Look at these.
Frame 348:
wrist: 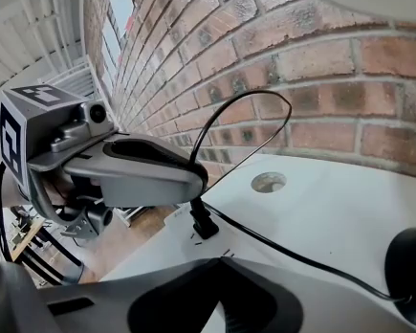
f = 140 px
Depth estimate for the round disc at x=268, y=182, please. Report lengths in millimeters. 248
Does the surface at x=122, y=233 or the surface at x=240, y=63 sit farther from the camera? surface at x=122, y=233
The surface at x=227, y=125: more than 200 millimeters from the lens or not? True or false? true
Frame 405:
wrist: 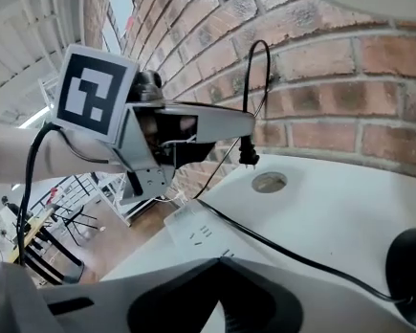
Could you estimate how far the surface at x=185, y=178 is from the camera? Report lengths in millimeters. 823
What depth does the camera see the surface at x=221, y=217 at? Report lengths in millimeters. 186
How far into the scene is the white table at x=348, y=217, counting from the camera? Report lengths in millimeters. 107
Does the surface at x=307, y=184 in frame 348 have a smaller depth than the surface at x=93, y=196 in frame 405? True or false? true
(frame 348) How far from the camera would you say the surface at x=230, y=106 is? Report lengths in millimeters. 319
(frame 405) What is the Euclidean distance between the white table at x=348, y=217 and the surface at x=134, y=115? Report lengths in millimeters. 222
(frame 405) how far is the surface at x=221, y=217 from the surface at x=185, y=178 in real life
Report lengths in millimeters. 654
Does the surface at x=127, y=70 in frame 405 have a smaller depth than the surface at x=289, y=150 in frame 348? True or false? true
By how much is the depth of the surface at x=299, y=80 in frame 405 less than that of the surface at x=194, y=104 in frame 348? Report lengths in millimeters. 228
